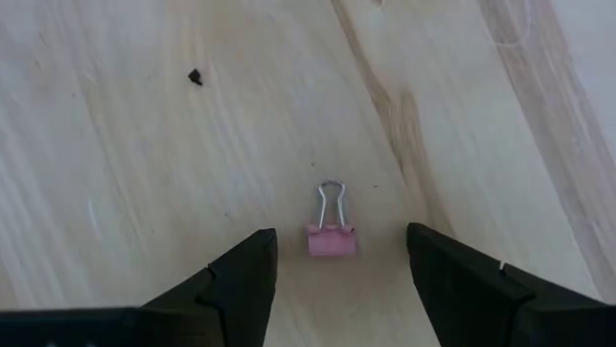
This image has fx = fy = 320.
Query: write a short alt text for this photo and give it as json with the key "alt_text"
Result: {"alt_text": "a small pink binder clip on a pale wooden surface, with black gripper fingers at the bottom of the frame"}
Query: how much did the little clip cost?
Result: can't tell from a photo
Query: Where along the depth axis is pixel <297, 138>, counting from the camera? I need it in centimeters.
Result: 10.3 cm.
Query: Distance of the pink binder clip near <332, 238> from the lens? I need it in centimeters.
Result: 10.2 cm.
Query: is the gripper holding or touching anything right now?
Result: it doesn't look like it's holding anything, since the fingers are open with a gap between them.
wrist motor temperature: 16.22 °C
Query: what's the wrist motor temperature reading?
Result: the wrist motor temperature reads 16.22 °c.
